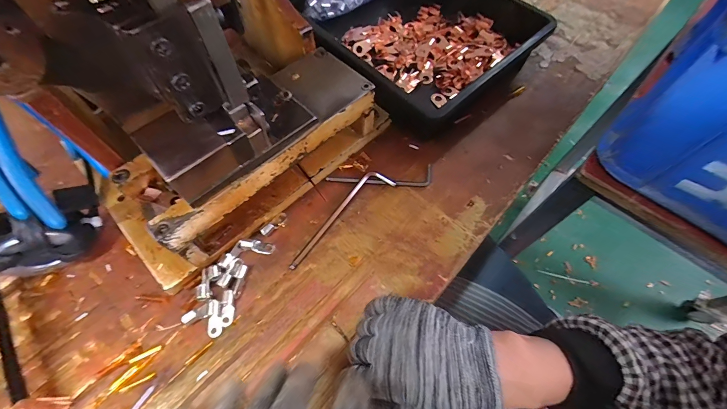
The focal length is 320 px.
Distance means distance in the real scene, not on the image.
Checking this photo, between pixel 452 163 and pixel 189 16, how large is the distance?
0.299 metres

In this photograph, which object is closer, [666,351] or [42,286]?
[666,351]

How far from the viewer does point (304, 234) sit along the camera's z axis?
0.338 meters

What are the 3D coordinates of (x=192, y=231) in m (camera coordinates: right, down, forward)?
(-0.142, 0.023, 0.267)

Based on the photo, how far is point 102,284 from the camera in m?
0.313

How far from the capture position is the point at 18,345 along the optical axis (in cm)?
28.3

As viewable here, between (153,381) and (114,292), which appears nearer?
(153,381)

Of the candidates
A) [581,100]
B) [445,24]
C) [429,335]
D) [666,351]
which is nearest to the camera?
[429,335]

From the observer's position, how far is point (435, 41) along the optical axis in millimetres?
468

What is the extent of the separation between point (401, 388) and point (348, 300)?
4.29 inches

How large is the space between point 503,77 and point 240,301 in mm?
394

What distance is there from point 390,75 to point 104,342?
44.0 cm

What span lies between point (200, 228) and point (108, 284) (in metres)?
0.131

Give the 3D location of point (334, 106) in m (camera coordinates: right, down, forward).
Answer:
(-0.028, -0.096, 0.314)

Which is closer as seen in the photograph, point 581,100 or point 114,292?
point 114,292

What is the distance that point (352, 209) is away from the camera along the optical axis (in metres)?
0.356

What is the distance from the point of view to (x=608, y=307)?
985mm

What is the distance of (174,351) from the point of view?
0.935ft

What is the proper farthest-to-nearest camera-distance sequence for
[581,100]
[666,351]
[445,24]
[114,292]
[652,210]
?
[445,24] → [581,100] → [652,210] → [114,292] → [666,351]

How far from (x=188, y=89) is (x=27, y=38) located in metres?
0.076

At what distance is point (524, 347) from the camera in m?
0.244

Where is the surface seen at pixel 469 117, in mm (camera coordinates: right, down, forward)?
(136, -112, 413)

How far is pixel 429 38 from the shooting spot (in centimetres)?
47.4
